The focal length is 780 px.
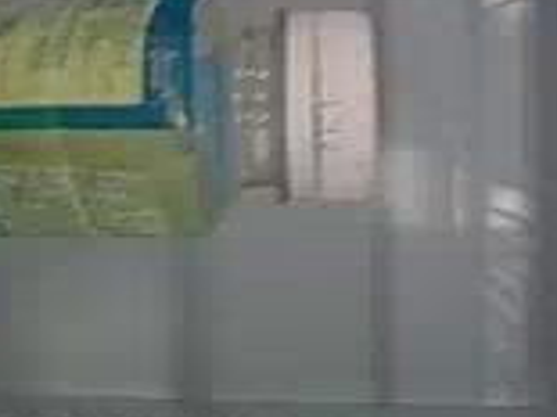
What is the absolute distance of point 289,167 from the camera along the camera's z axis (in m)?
0.154

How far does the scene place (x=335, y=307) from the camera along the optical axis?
341mm

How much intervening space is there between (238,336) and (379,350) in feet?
0.195

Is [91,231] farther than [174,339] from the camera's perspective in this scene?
No

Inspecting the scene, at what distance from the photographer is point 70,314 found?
34.1cm

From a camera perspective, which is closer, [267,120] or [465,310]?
[267,120]

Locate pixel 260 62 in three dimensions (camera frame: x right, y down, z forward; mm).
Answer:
(-4, -29, 153)

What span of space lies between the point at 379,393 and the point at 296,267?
64 mm

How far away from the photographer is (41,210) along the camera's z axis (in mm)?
158

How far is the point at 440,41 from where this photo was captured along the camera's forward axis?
0.320 meters

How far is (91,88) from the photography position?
14.2cm

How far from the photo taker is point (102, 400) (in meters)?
0.341

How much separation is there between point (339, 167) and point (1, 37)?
71 mm

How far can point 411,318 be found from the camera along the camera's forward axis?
34.1 cm

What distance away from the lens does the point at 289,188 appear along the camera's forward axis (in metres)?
0.158

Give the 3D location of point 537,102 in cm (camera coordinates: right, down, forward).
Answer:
(10.5, -4.4, 32.5)

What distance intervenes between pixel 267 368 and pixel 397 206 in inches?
3.49

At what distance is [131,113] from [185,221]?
0.029 m

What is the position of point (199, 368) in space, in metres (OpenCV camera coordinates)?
(-0.035, 0.068, 0.345)

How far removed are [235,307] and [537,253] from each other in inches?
5.00

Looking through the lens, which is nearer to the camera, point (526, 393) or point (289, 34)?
point (289, 34)
